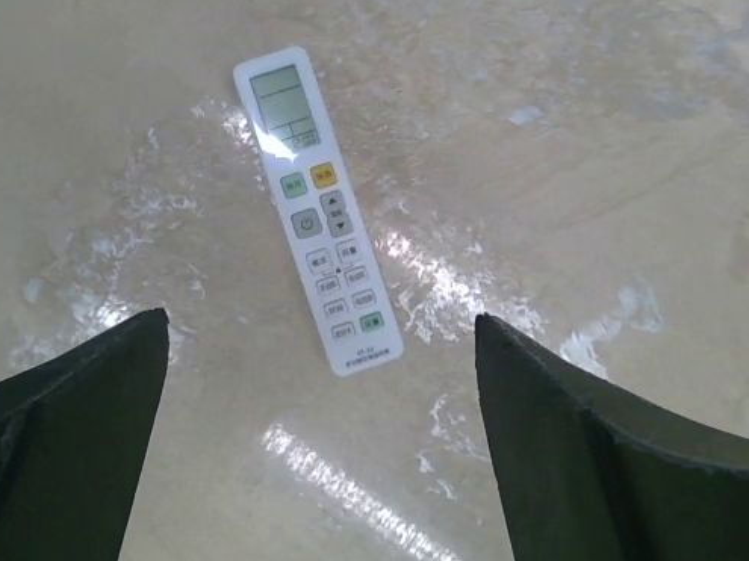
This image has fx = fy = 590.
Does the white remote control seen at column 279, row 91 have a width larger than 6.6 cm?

no

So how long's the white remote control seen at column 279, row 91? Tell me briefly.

Approximately 14.7 cm.

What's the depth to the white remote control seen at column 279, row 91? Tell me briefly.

Roughly 26.6 cm from the viewpoint.

